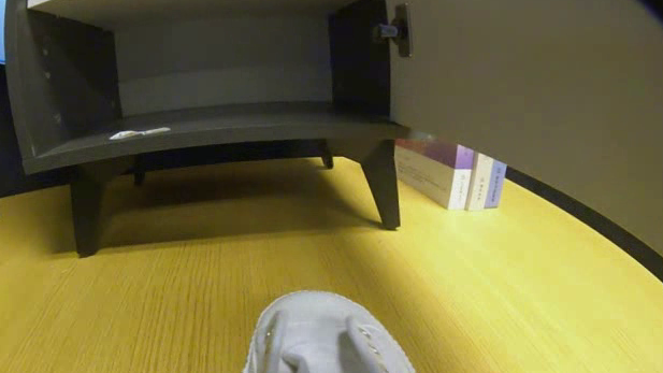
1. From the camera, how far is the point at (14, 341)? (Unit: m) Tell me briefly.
Somewhere near 0.164 m.
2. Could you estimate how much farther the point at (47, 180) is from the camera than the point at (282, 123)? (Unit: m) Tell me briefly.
I'd say 0.196 m.
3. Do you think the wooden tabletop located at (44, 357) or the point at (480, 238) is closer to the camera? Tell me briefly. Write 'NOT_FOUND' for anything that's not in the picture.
Pretty sure it's the wooden tabletop located at (44, 357).
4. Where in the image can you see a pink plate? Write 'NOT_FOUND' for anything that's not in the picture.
NOT_FOUND
